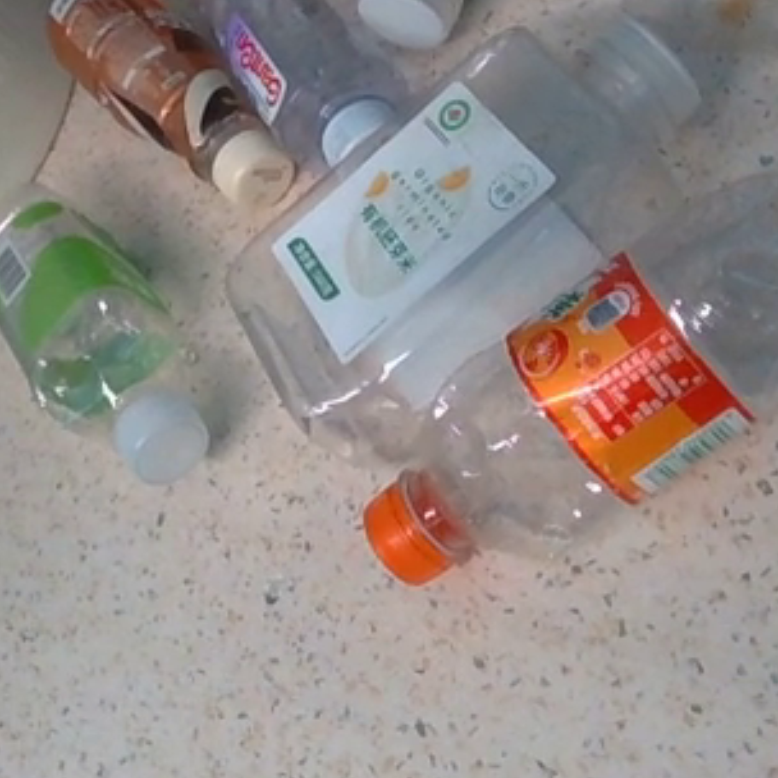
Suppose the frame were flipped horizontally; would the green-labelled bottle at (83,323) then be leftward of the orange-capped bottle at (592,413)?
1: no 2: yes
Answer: 1
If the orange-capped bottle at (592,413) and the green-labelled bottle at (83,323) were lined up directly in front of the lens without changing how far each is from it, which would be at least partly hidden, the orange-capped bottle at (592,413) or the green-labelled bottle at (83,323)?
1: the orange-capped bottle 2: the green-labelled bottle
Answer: 2
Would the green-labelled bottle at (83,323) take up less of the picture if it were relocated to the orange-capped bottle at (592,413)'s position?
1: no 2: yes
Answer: 1
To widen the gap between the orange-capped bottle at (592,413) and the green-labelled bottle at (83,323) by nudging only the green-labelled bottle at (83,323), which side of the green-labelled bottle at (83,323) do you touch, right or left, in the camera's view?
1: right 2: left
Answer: 1
